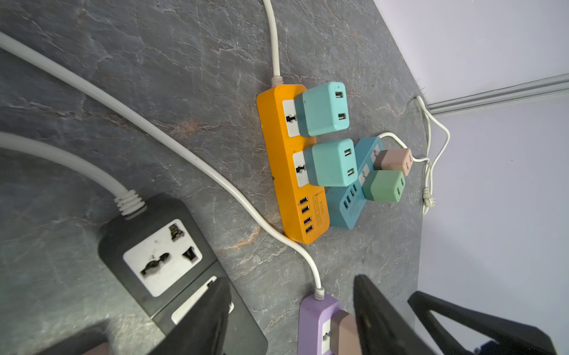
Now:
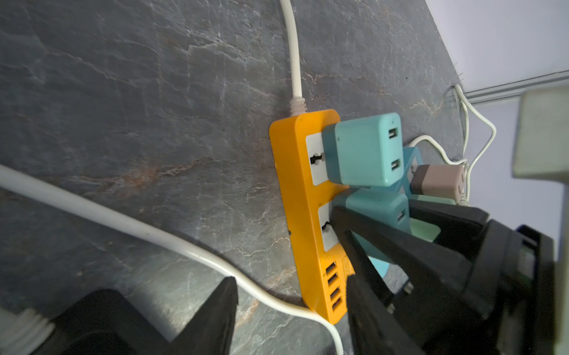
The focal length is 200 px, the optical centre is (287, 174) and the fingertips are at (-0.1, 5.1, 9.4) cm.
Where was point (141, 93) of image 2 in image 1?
[191, 75]
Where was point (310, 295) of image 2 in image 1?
[290, 225]
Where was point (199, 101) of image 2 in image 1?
[224, 84]
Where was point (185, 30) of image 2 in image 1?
[217, 39]
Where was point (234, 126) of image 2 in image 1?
[245, 103]
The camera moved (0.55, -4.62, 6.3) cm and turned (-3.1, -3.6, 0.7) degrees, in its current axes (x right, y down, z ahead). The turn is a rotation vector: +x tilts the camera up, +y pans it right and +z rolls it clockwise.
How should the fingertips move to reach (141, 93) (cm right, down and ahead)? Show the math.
Match in image 1: (191, 75)
Lens distortion: small
With the camera's turn undone = (191, 75) rotated by (3.1, 3.6, -0.7) degrees = (202, 65)
Parallax in x = 202 - 141 = 61 px
Pixels from centre = 202 - 287 = -85 px
Depth = (focal length * move right - pixels from centre * move ahead) / parallax = (200 * 0.55 - (-85) * 6.3) / 61 = (110 - (-535.5)) / 61 = 645.5 / 61 = 10.6 cm
Right of the camera ≈ -7.8 cm
Down from the camera ≈ -4.0 cm
Offset = (right, down, depth) - fingertips = (-7.8, -4.0, 10.6) - (-0.1, 5.1, 9.4) = (-7.7, -9.1, 1.2) cm
Would closing now pinch that exact spot? no
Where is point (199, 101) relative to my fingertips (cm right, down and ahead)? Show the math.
Match in image 1: (224, 84)
Lens distortion: small
With the camera's turn undone = (224, 84) rotated by (3.1, 3.6, -0.7) degrees = (235, 73)
Parallax in x = 235 - 199 = 36 px
Pixels from centre = 235 - 287 = -52 px
Depth = (focal length * move right - pixels from centre * move ahead) / parallax = (200 * 0.55 - (-52) * 6.3) / 36 = (110 - (-327.6)) / 36 = 437.6 / 36 = 12.2 cm
Right of the camera ≈ -5.4 cm
Down from the camera ≈ -4.2 cm
Offset = (right, down, depth) - fingertips = (-5.4, -4.2, 12.2) - (-0.1, 5.1, 9.4) = (-5.3, -9.3, 2.8) cm
Would closing now pinch that exact spot? no
